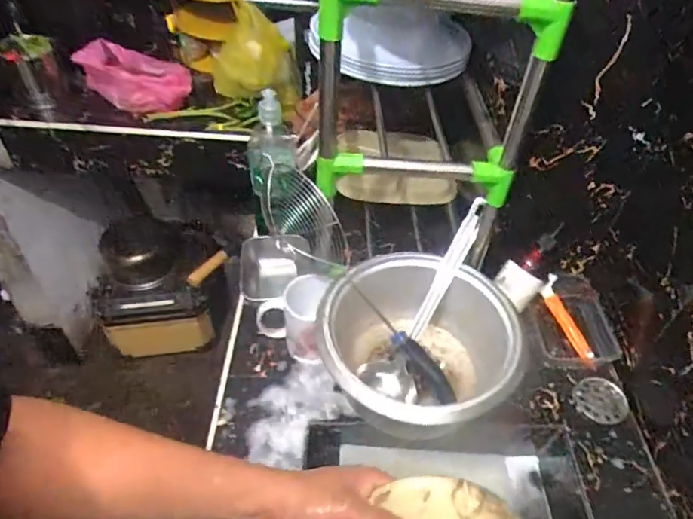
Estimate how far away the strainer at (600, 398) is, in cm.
70.3
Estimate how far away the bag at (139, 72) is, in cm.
107.8
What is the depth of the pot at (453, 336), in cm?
66.2
